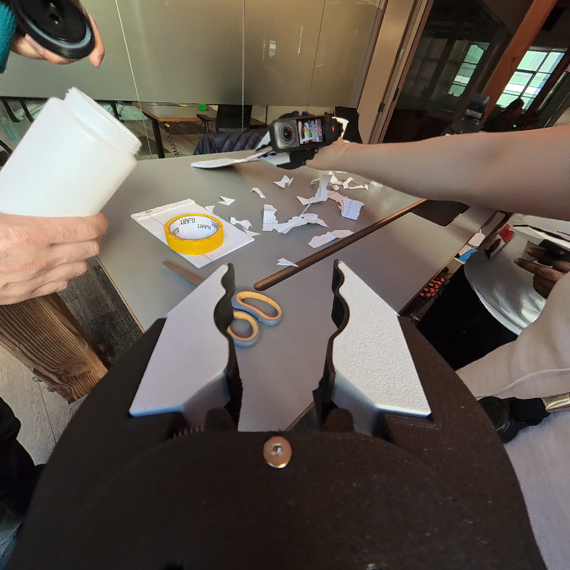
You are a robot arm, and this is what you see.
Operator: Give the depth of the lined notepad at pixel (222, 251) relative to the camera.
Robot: I'd estimate 41.6 centimeters.
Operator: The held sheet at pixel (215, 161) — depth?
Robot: Somewhere near 68.3 centimeters.
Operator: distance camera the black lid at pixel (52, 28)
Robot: Maybe 25.8 centimeters.
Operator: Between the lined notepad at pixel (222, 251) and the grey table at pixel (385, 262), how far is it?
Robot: About 31.1 centimeters, straight-line.
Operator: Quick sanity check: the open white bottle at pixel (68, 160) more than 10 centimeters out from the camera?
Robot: yes
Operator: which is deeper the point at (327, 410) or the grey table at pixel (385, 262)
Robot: My answer is the grey table at pixel (385, 262).
